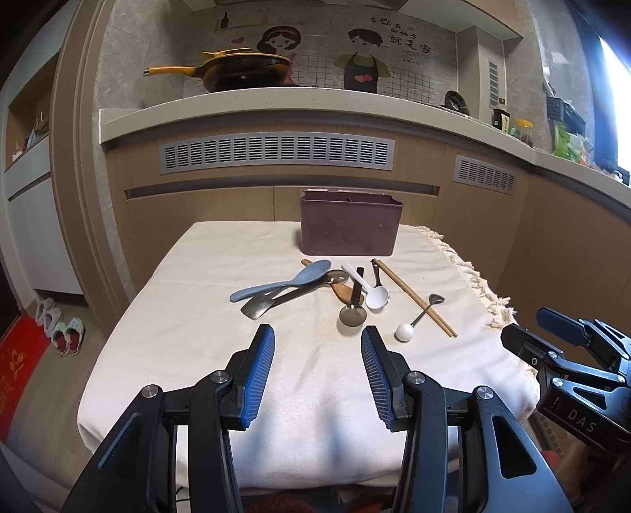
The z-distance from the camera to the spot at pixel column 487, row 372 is 0.213 m.
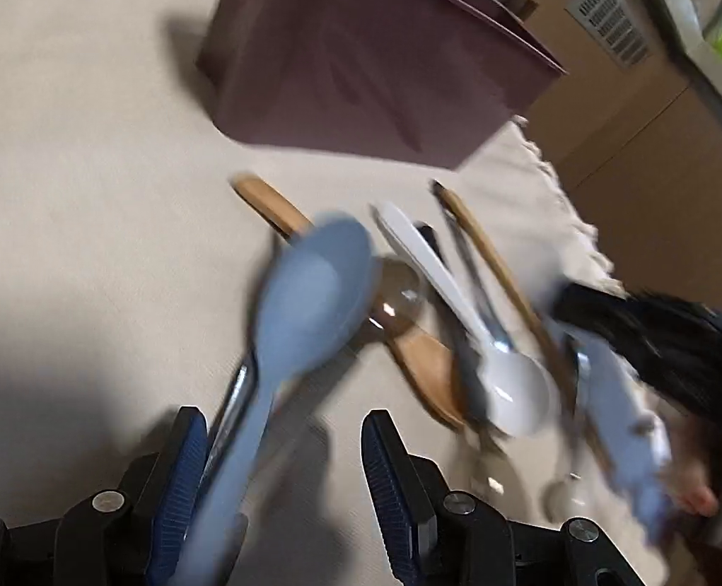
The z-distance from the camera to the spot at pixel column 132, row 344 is 0.123 m.
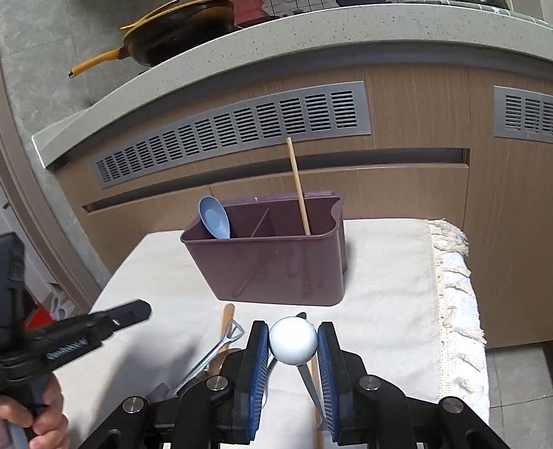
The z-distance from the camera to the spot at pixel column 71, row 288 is 0.664 m.
